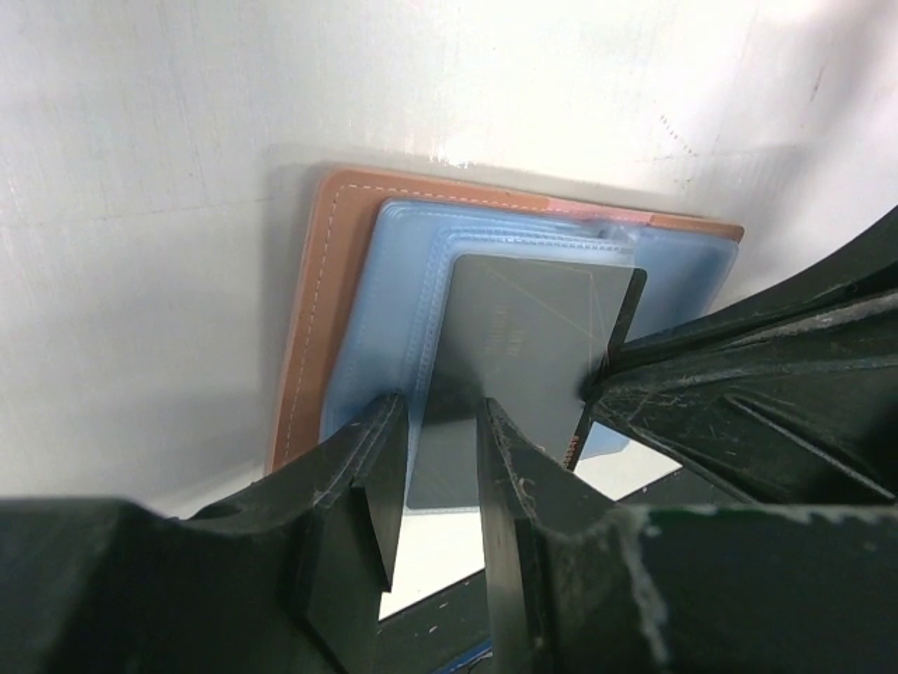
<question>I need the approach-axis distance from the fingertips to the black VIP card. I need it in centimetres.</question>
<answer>Something like 1.6 cm.</answer>
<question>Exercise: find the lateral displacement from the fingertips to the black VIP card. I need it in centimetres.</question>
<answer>Looks like 2.7 cm right.</answer>
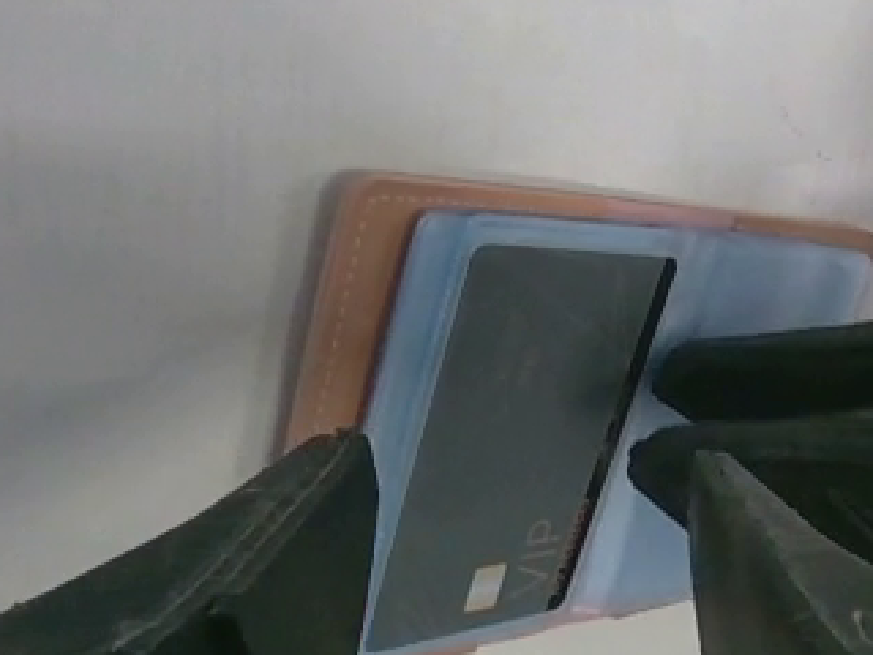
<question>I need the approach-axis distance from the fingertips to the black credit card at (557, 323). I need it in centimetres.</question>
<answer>Something like 5.3 cm.</answer>
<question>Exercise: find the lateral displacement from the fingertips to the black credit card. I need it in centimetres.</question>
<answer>Looks like 0.8 cm right.</answer>
